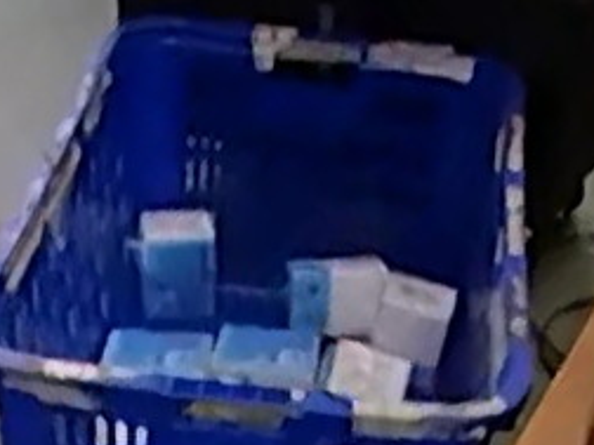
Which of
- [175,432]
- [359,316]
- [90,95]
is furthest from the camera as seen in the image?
[359,316]

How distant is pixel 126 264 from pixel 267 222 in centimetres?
18.4

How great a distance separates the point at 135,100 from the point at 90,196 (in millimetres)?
147

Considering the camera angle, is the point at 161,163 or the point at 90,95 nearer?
the point at 90,95

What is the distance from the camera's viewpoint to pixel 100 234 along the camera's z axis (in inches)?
72.18

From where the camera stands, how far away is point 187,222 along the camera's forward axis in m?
1.877

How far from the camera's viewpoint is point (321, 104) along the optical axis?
1.859m

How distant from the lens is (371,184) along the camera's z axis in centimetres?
183.9

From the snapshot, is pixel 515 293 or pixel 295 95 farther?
pixel 295 95

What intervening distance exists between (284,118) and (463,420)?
723mm

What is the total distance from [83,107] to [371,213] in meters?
0.406

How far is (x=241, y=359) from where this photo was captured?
173.4cm

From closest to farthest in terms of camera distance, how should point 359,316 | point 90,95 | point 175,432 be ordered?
point 175,432
point 90,95
point 359,316

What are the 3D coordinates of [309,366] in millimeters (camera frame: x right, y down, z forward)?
(15, 166, 1732)

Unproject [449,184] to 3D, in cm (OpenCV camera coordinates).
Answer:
(18.0, -4.5, 177.7)

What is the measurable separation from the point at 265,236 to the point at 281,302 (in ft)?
0.279

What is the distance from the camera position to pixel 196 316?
184.1 cm

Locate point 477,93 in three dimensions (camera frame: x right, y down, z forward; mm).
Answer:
(209, -150, 1748)

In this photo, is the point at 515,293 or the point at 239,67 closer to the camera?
the point at 515,293

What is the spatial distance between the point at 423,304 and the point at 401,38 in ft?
1.037

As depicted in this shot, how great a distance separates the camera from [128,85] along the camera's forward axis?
1890 millimetres

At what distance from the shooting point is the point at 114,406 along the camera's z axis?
1.265 metres

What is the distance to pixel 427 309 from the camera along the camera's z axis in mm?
1763
